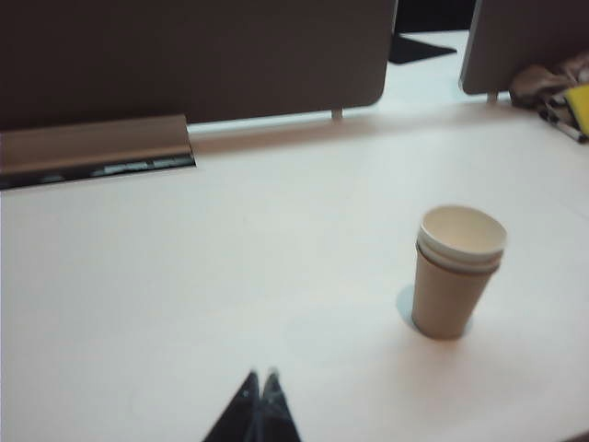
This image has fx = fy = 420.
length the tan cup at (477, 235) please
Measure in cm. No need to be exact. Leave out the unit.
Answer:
13
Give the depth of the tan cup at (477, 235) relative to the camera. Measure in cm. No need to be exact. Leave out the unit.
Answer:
38
